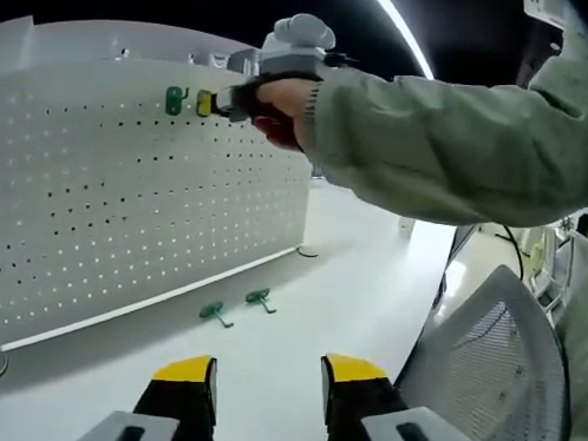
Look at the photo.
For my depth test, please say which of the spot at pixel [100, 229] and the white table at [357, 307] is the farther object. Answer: I think the white table at [357, 307].
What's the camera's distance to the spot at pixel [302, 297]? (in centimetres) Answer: About 42.6 centimetres from the camera.
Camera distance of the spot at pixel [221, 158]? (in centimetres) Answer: 38.8 centimetres or so.
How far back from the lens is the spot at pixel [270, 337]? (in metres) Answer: About 0.320 metres from the camera.
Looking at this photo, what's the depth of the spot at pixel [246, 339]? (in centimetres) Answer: 31.2 centimetres or so.
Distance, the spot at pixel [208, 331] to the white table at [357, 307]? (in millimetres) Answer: roughly 254 millimetres
